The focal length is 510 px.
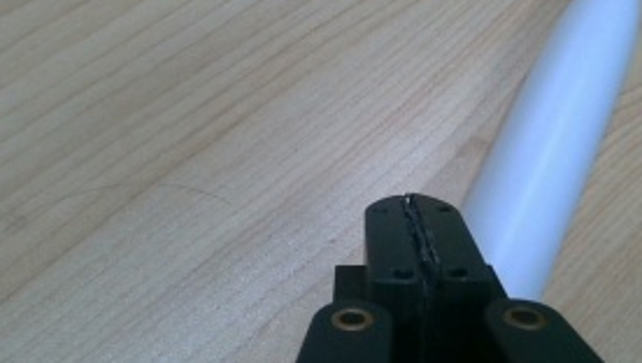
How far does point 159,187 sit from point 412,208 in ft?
0.238

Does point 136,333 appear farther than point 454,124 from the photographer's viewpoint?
No

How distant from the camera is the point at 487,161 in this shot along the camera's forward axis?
13.5cm

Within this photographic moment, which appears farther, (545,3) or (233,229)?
(545,3)

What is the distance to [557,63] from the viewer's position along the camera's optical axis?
13.7 cm

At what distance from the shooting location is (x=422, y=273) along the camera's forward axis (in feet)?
0.268

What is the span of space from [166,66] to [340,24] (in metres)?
0.054

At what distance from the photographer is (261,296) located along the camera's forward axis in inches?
4.99

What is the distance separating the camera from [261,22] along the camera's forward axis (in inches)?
6.32

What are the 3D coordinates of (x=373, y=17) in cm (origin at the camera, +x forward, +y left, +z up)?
(16.2, -1.7, 5.2)

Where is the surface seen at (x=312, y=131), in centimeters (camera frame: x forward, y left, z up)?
(14.6, 0.2, 1.4)

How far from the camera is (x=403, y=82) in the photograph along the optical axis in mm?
152

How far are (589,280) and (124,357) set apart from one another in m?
0.119

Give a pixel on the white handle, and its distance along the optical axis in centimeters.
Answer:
[545,150], 12.7 centimeters

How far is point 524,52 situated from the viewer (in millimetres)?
157

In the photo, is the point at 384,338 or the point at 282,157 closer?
the point at 384,338

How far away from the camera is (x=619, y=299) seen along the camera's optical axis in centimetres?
12.6

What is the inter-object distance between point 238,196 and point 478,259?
0.075 metres
